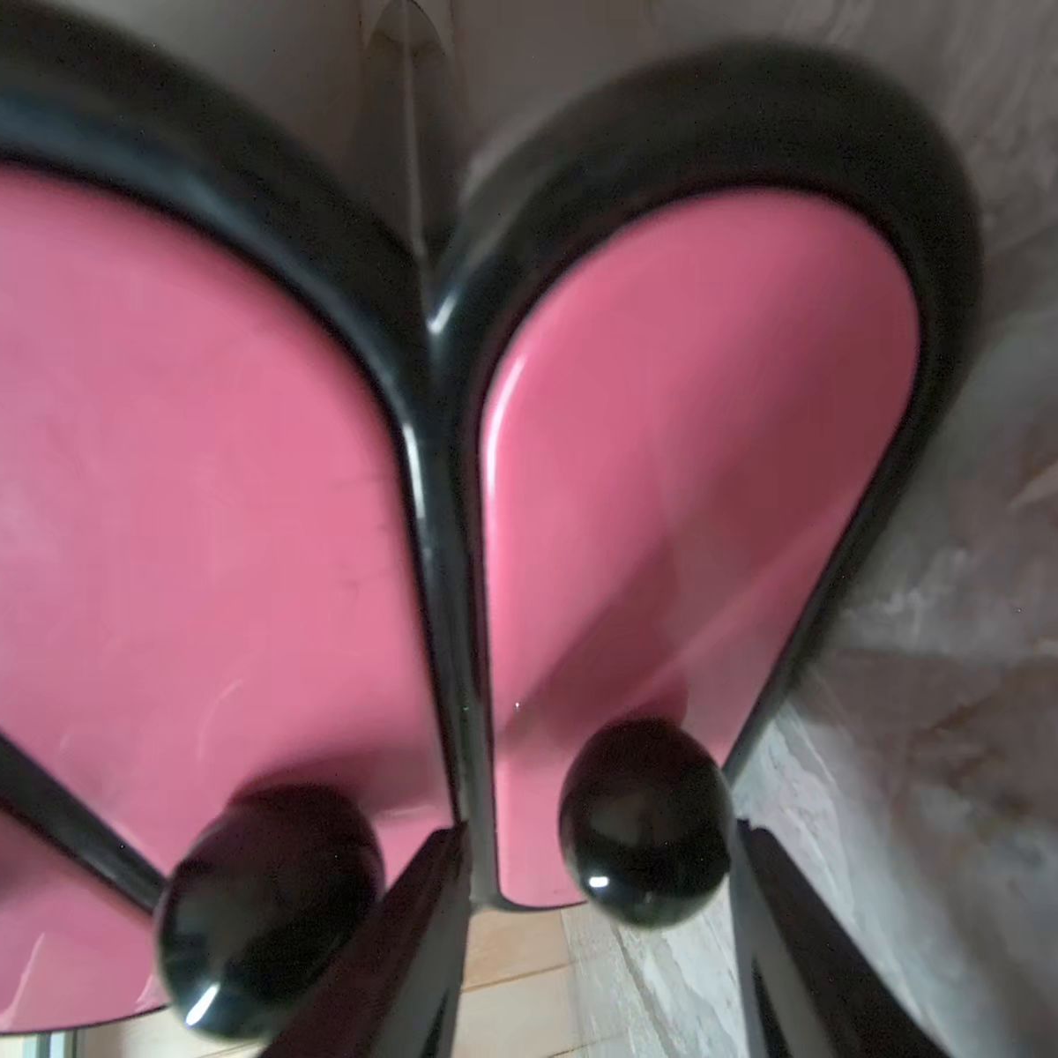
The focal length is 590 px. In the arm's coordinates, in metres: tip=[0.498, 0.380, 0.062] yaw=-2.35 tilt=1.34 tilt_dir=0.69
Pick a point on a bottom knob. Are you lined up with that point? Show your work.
Bottom knob: pixel (643, 823)
Where the gripper would land if lowered straight down: (608, 859)
Error right in the picture ~ 0.004 m
Error up in the picture ~ 0.010 m
Picture right, in the arm's axes = (cos(yaw), sin(yaw)) = (cos(-2.35), sin(-2.35)) = (-0.703, -0.711)
Picture up, in the arm's axes = (-sin(yaw), cos(yaw)) = (0.711, -0.703)
Move = error right * picture right + error up * picture up = 0.004 * (-0.703, -0.711) + 0.010 * (0.711, -0.703) = (0.004, -0.010) m
New position = tip + move = (0.498, 0.380) + (0.004, -0.010) = (0.502, 0.370) m
Distance to move = sqrt(0.004**2 + (-0.010)**2) = 0.011 m
Lined up (within 0.02 m)? 0.011 < 0.02, so yes
